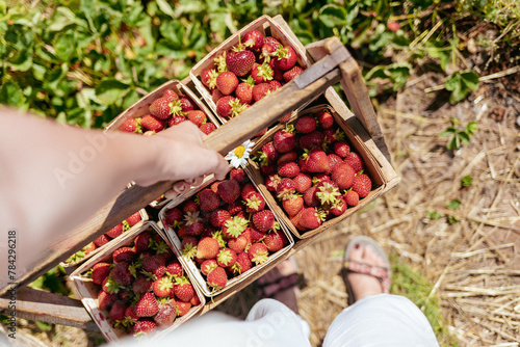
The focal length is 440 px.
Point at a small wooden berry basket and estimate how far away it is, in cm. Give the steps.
Location: (358, 149)
Edge pixels: (257, 187), (377, 163)
Apparent span = sqrt((377 - 257)^2 + (187 - 163)^2) = 122 px
Physical span ≈ 15.0 cm
Distance = focal length * physical span / apparent span = 440 * 15.0 / 122 = 54.1 cm
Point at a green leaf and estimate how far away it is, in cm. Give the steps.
Location: (110, 90)
Edge pixels: (96, 95), (128, 86)
Apparent span = sqrt((128 - 96)^2 + (95 - 86)^2) = 33 px
Physical span ≈ 5.1 cm
Distance = focal length * physical span / apparent span = 440 * 5.1 / 33 = 68.0 cm
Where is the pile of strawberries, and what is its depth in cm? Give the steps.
Location: (226, 229)
Edge pixels: (166, 224), (279, 227)
Apparent span = sqrt((279 - 166)^2 + (227 - 224)^2) = 113 px
Physical span ≈ 14.1 cm
Distance = focal length * physical span / apparent span = 440 * 14.1 / 113 = 54.9 cm
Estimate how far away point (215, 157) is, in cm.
43.1
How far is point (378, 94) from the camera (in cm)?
73.5
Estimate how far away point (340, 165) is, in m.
0.539
